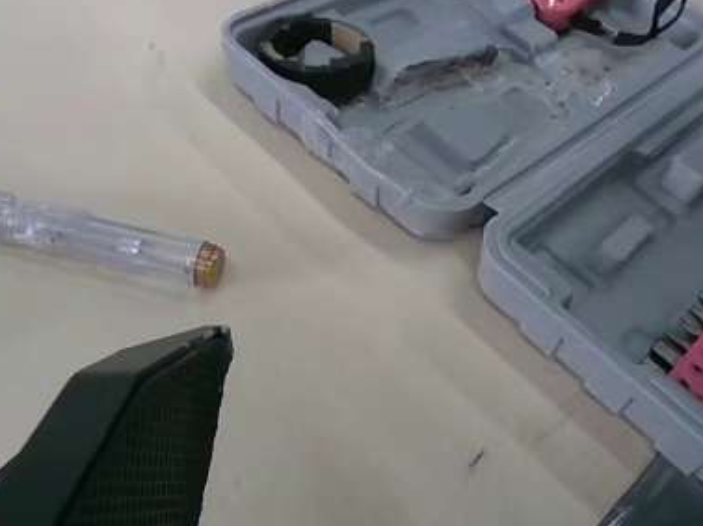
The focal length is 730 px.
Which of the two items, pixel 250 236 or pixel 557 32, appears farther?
pixel 557 32

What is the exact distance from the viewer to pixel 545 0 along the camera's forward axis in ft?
1.046

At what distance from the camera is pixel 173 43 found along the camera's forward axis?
0.997ft

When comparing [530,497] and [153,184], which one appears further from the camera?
[153,184]

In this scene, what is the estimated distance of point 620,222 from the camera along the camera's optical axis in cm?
24.9

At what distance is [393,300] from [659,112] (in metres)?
0.136

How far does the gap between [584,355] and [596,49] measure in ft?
0.564

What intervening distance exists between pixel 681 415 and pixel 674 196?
0.102 metres

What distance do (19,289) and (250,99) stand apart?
0.362ft

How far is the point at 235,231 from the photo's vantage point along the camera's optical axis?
0.244 metres

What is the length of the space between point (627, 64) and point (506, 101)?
65 millimetres

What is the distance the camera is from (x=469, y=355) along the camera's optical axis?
22.1cm

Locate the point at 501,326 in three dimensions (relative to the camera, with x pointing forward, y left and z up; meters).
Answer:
(0.229, -0.047, -0.020)

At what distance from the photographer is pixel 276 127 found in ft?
0.907

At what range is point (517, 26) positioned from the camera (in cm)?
31.4

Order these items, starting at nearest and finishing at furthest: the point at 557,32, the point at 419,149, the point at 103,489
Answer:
the point at 103,489, the point at 419,149, the point at 557,32

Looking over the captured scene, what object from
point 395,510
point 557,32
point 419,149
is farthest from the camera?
point 557,32

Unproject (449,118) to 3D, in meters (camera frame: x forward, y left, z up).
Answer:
(0.278, -0.037, 0.054)

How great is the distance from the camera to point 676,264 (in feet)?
0.794

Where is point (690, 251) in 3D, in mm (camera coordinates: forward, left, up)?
(247, -118, 4)

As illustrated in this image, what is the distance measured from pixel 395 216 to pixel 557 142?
0.226 feet

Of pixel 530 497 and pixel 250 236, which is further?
pixel 250 236

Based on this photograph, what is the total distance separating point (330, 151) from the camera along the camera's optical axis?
0.254 meters
